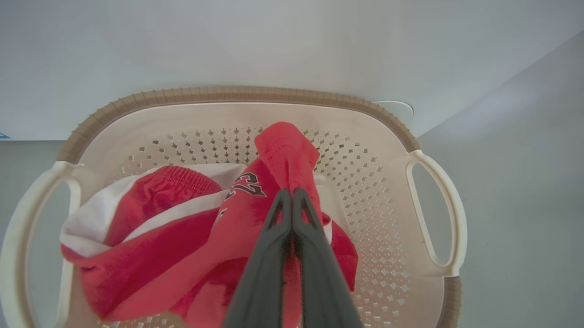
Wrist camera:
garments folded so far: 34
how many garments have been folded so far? 34 garments have been folded so far.
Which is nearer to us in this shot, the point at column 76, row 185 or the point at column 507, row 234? The point at column 76, row 185
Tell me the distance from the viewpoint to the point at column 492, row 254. 36.1 centimeters
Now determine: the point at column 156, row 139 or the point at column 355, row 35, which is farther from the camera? The point at column 156, row 139
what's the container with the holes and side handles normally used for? Holding or carrying laundry
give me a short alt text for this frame A gripper reaching into a cream laundry basket holding red and white clothing.
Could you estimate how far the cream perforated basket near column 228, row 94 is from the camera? 19.5 centimeters
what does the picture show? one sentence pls A wrist-camera view looks down as dark gripper fingers hold or touch red fabric in a cream perforated basket beside a pale surface.
